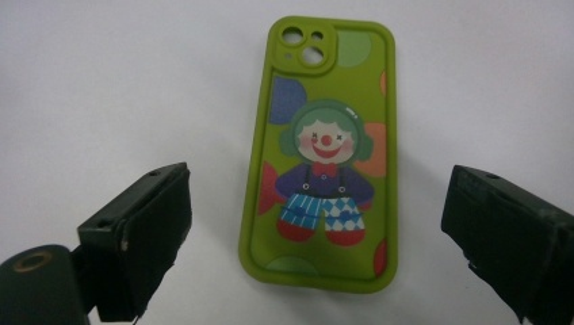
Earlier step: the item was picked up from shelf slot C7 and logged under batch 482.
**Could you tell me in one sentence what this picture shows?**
A green phone case with a cartoon clown on it lies on a plain white surface between two black gripper fingers.

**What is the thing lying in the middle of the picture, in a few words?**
A green phone case

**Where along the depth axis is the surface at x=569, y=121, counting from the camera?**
0.168 meters

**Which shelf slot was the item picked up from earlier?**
The item was picked up from shelf slot C7.

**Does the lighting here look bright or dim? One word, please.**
Dim

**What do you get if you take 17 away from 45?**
Taking 17 away from 45 leaves 28.

